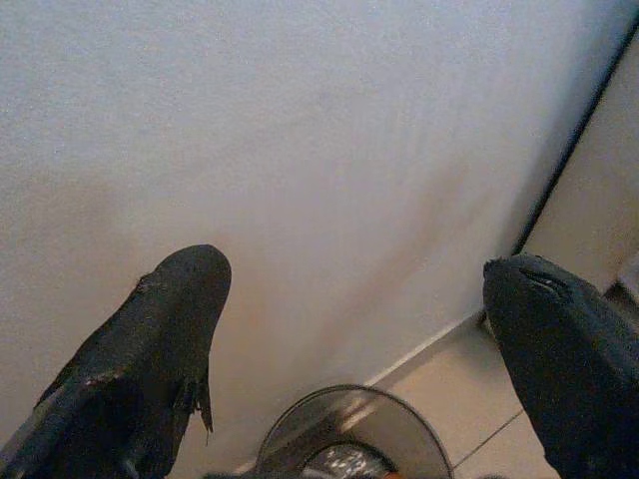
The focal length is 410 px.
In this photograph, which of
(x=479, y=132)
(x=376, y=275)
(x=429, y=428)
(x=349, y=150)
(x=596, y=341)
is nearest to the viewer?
(x=596, y=341)

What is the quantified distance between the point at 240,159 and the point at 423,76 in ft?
0.51

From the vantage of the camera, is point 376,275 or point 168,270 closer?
point 168,270

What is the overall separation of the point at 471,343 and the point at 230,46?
808 mm

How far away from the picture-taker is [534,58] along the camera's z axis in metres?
0.38

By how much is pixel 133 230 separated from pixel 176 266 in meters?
0.18

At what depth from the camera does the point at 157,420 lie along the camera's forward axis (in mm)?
67

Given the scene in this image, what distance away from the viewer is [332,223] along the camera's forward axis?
36.4 centimetres

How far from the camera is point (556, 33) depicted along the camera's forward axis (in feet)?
1.22

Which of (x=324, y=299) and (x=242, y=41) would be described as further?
(x=324, y=299)

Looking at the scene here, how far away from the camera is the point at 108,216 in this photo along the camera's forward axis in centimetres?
22.9

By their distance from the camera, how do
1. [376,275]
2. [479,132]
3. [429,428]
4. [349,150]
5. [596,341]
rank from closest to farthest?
1. [596,341]
2. [349,150]
3. [479,132]
4. [376,275]
5. [429,428]

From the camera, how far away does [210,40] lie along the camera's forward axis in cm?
20.0

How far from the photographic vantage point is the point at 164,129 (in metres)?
0.21

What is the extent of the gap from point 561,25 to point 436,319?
0.51 m

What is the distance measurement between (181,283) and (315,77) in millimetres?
204

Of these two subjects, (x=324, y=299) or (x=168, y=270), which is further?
(x=324, y=299)

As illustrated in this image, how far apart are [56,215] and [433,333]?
70.4 centimetres

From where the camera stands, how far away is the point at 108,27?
0.567 feet

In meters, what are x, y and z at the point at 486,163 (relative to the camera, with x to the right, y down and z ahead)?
(0.184, -0.089, 0.459)

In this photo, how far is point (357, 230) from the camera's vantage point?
396 mm

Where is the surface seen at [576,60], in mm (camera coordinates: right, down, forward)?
(264, -189, 422)

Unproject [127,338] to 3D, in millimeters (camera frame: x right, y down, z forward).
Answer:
(-31, 15, 65)
